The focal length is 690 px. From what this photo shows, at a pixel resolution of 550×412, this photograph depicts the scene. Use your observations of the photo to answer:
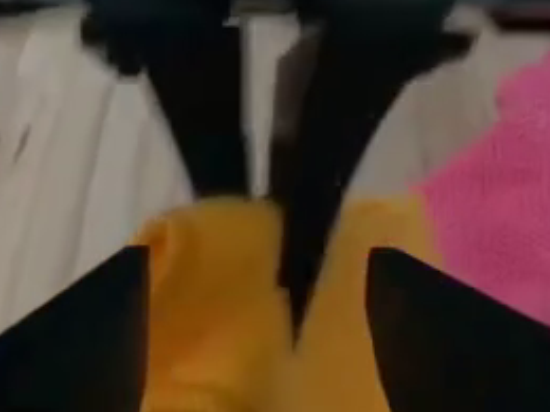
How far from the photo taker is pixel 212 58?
0.12m

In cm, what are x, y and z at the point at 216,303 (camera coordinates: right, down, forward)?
(-1.1, 1.8, 13.0)

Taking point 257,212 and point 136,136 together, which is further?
point 136,136

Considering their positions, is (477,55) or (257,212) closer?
(257,212)

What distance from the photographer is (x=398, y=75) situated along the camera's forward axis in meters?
0.13

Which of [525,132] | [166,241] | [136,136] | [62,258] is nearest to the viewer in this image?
[166,241]

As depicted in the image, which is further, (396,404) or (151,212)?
(151,212)

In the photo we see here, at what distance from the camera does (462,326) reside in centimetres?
8.0

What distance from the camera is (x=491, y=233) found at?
0.925 feet

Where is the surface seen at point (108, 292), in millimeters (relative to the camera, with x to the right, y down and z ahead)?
(-21, 11, 85)

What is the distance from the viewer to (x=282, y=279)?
0.451 feet

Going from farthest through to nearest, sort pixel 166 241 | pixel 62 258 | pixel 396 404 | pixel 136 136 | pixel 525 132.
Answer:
pixel 136 136 > pixel 62 258 > pixel 525 132 > pixel 166 241 > pixel 396 404

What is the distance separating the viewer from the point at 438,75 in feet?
1.20

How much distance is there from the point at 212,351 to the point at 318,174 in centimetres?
3.9

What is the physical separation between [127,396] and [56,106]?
0.35 meters

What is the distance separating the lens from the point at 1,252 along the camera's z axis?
345 millimetres

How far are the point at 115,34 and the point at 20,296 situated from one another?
9.54 inches

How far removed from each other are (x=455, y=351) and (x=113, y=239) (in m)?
0.28

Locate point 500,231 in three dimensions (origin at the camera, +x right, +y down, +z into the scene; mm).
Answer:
(88, 10, 282)

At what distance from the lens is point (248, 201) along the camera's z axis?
0.13 metres

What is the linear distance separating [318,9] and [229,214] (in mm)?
41

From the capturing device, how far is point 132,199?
1.149 ft
